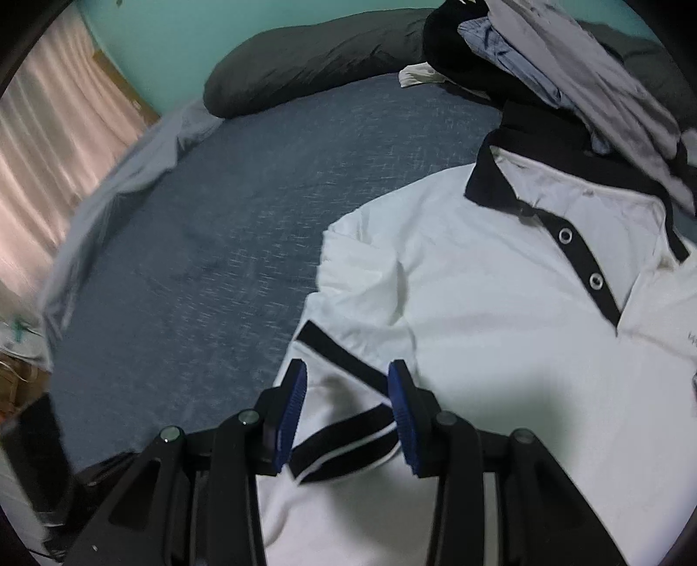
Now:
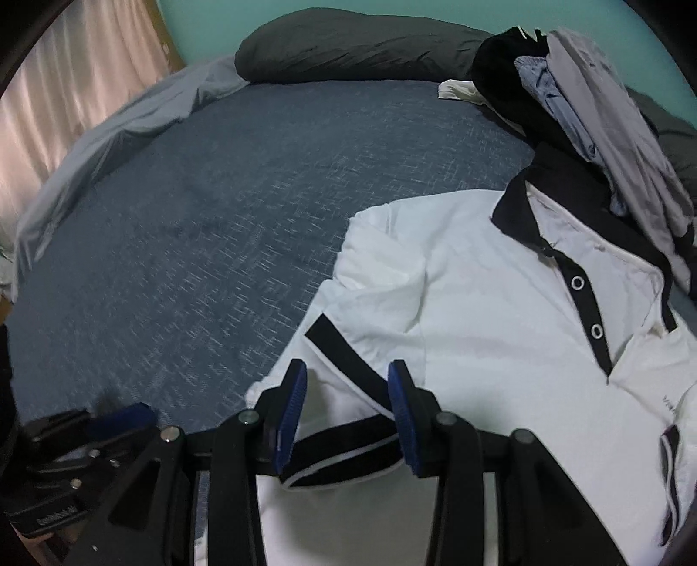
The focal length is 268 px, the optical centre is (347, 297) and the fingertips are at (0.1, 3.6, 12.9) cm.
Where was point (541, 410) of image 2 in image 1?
[544, 375]
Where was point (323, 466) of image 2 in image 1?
[325, 461]
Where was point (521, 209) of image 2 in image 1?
[494, 176]
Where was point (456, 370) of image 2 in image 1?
[448, 351]
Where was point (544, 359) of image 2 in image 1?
[539, 322]
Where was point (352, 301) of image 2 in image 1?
[333, 305]
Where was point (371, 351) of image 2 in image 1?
[359, 345]
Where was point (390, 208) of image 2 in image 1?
[360, 213]
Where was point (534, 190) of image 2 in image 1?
[505, 153]
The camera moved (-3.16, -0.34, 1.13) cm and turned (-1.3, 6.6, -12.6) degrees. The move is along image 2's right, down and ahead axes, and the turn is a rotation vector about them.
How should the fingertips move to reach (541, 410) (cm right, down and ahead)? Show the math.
Same point in image 1: (544, 375)
Lens distortion: too large to triangulate
Estimated depth ≈ 12.3 cm
Right of the camera ≈ 12.1 cm
Down from the camera ≈ 7.0 cm
From the fingertips = (right, down, depth) - fingertips = (12.1, 7.0, 12.3) - (0.1, 3.6, 12.9) = (12.0, 3.4, -0.6) cm
Would the fingertips close on that exact spot? no
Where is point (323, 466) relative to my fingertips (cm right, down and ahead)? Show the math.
Same point in image 1: (325, 461)
Lens distortion: too large to triangulate
Estimated depth ≈ 11.3 cm
Right of the camera ≈ -1.2 cm
Down from the camera ≈ 8.4 cm
From the fingertips = (right, down, depth) - fingertips = (-1.2, 8.4, 11.3) - (0.1, 3.6, 12.9) = (-1.3, 4.8, -1.6) cm
Would the fingertips close on that exact spot? no
